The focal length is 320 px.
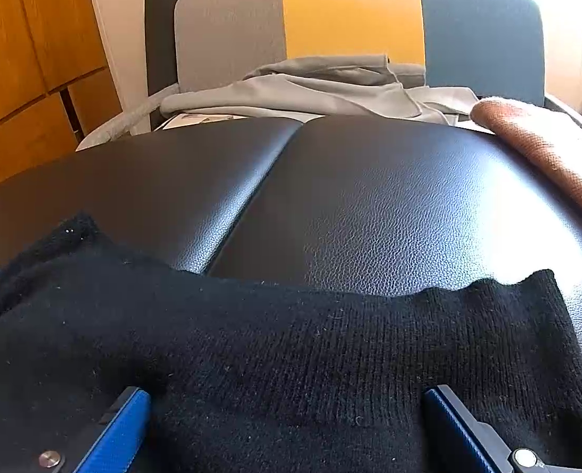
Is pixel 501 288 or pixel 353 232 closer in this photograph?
pixel 501 288

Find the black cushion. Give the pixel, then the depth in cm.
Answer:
[392, 208], 21.4 cm

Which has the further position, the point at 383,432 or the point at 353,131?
the point at 353,131

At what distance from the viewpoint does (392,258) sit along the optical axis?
0.579 ft

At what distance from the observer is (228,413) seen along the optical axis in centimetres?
9.4

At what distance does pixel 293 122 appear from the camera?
1.286 ft

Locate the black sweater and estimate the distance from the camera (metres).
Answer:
(287, 371), 0.104 metres

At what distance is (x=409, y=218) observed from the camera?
204mm

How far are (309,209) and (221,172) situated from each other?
11.2 centimetres

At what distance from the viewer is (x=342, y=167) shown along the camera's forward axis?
272 mm

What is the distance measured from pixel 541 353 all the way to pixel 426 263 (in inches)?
3.34

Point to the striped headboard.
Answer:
[355, 24]

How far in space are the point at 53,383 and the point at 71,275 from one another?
2.84 inches

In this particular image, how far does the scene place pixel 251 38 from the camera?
824 mm

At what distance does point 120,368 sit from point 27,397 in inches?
2.13

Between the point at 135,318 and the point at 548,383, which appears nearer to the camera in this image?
the point at 548,383

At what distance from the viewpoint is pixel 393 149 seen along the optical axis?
29.4cm

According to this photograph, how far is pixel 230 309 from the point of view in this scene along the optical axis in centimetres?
12.9

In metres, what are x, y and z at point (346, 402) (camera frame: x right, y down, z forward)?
(0.019, 0.054, 0.096)

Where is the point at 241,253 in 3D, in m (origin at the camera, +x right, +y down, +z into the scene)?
(-0.030, 0.010, 0.195)
